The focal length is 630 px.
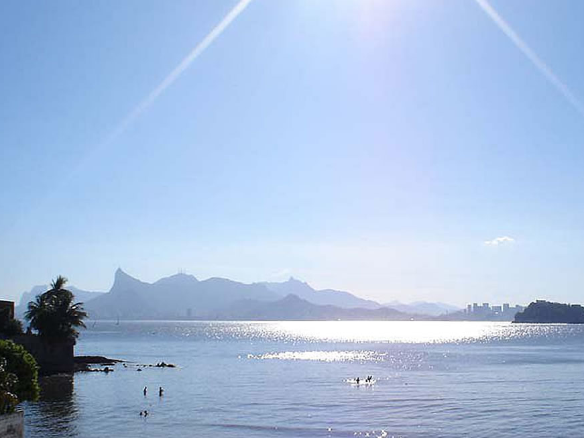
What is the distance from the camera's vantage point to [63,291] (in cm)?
7226

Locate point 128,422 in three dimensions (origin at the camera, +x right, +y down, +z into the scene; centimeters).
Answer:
(-1101, 1377, 4318)

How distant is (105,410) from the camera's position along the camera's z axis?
48409 millimetres

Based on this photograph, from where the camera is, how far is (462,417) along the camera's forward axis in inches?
1689

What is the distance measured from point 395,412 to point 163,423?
662 inches

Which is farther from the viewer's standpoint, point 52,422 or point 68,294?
point 68,294

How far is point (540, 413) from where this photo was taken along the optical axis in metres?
43.8

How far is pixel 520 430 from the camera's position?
3724cm

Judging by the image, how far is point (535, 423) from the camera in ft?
130

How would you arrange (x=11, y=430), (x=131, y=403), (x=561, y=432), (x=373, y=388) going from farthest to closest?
(x=373, y=388) → (x=131, y=403) → (x=561, y=432) → (x=11, y=430)

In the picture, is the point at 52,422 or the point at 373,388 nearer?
the point at 52,422

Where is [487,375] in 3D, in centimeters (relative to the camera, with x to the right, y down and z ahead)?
(2383, 1909, 7517)

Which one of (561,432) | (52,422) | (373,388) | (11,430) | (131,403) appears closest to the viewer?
(11,430)

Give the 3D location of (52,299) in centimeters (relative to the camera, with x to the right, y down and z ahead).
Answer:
(-2580, 880, 7032)

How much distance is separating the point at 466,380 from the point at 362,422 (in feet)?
104

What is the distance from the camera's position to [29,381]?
84.7 ft

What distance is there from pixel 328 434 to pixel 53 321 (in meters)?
42.4

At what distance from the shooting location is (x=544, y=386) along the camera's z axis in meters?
62.1

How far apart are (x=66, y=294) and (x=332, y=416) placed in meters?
38.7

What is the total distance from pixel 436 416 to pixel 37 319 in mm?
45366

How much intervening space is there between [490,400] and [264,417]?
65.0ft

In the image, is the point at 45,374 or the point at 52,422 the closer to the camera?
the point at 52,422

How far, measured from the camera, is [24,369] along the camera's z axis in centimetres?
2556
